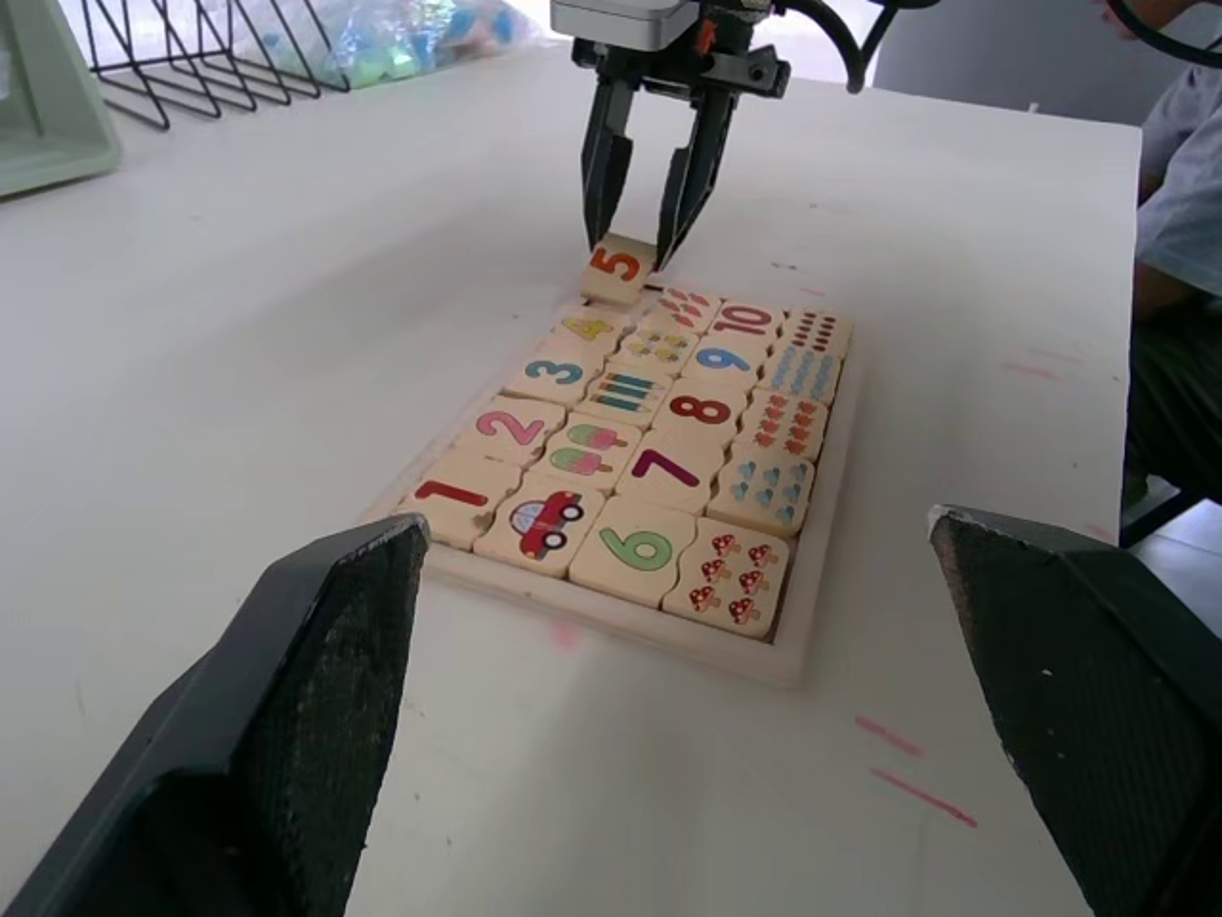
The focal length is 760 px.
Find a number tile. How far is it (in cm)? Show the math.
Position in the image: (638, 539)
Opposite edges: (591, 535), (676, 563)
Apparent size = √((676 - 591)² + (563 - 535)²) = 89 px
Real size ≈ 2.5 cm
Depth = focal length · real size / apparent size = 760 · 2.5 / 89 = 21.3 cm
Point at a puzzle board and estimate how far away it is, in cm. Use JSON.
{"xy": [617, 488], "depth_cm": 22.7}
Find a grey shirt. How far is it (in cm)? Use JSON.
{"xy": [1180, 134], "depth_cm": 80.8}
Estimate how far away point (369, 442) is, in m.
0.244
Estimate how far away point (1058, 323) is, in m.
0.341
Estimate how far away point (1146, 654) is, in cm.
6.3
